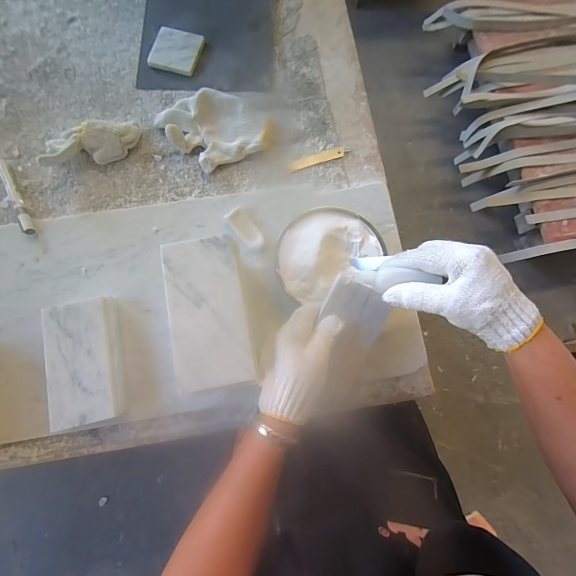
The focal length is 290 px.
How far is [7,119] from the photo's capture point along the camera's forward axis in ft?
1.563

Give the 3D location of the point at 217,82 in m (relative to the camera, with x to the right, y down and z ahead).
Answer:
(-0.118, -0.345, 0.494)

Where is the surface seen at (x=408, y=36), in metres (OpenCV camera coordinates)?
(0.616, -1.286, 1.503)

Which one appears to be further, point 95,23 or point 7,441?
point 95,23

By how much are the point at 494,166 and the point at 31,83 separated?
5.030 feet

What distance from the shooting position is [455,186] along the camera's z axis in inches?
52.68

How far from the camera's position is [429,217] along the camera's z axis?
1427 millimetres

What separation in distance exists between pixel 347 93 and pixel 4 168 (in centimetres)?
56.0

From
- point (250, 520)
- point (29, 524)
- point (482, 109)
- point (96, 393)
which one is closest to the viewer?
point (250, 520)

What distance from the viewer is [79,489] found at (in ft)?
3.371

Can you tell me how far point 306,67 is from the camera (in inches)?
19.99

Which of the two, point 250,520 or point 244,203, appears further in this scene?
point 244,203

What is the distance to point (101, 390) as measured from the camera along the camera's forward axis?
0.359 metres

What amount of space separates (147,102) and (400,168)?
4.095ft

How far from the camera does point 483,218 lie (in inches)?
51.11

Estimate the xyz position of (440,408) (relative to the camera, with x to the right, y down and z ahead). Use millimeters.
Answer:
(659, 521, 1273)

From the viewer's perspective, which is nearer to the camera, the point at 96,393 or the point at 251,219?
the point at 96,393

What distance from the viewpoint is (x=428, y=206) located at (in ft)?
4.651

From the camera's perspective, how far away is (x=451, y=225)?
4.522 ft

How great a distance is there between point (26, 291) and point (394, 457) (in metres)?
0.609

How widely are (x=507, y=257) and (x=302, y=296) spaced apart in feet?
4.358

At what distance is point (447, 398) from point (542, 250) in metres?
0.738

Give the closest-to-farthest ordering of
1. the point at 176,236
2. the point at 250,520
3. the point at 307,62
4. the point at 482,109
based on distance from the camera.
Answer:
the point at 250,520 < the point at 176,236 < the point at 307,62 < the point at 482,109
